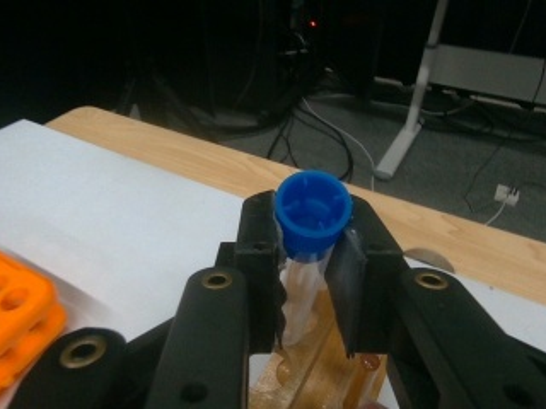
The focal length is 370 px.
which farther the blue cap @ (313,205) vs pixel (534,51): pixel (534,51)
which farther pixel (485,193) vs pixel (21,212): pixel (485,193)
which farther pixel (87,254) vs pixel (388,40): pixel (388,40)
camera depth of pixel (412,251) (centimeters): 35.4
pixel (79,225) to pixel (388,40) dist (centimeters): 191.8
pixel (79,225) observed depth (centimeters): 35.3
